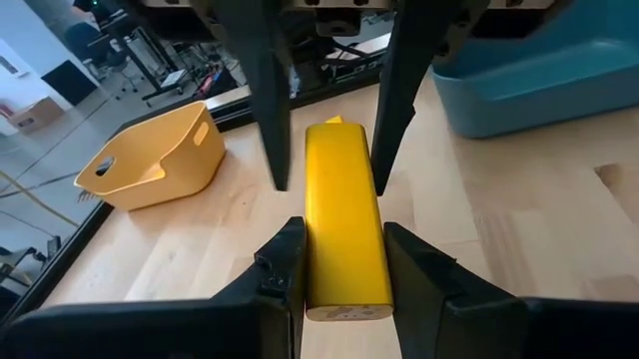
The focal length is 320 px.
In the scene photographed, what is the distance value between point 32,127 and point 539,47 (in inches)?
247.04

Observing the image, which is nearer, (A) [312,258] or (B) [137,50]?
(A) [312,258]

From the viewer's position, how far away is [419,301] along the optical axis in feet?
0.257

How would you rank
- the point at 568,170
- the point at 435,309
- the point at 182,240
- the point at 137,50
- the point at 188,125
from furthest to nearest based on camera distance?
the point at 137,50 > the point at 188,125 > the point at 182,240 > the point at 568,170 > the point at 435,309

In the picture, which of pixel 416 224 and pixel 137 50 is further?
pixel 137 50

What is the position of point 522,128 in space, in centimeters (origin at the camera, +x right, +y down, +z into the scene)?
(18.8, -5.1, 30.1)

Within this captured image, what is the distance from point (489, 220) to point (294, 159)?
25.5 cm

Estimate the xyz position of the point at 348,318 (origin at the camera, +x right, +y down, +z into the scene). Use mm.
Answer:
(8, 43, 103)

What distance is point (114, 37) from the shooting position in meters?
3.810

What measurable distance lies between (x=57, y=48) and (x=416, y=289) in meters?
6.302

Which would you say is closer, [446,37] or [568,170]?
[446,37]

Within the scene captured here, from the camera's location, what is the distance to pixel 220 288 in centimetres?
32.2

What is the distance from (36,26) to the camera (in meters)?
4.448

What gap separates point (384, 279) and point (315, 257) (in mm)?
21

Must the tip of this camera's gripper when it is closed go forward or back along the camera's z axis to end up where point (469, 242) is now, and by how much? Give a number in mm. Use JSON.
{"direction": "forward", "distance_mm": 144}

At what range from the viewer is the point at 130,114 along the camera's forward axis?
430.5 centimetres

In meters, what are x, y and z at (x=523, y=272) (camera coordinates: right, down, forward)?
(0.139, 0.062, 0.221)

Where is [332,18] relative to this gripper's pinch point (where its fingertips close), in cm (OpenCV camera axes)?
(-0.6, -8.9, 2.8)

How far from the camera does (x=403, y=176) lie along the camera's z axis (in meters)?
0.332

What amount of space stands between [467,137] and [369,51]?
294 millimetres

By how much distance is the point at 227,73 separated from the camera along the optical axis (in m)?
2.702

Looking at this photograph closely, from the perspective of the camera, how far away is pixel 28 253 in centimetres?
231.7

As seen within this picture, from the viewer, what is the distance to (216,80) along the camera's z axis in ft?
8.443

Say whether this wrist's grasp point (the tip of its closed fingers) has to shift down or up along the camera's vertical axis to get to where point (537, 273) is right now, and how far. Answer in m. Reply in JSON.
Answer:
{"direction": "down", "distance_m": 0.043}

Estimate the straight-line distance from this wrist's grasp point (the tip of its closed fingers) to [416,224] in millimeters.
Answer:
190

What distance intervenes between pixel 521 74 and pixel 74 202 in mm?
3566

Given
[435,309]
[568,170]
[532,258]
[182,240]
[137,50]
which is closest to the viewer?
[435,309]
